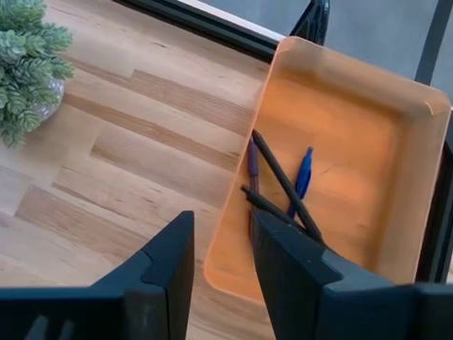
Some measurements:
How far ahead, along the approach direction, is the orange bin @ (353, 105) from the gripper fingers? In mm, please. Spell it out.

two hundred seventy-seven millimetres

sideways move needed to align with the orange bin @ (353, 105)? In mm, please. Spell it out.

right: one hundred seventy-five millimetres

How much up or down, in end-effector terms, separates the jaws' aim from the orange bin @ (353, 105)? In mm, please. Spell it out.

up: one millimetre

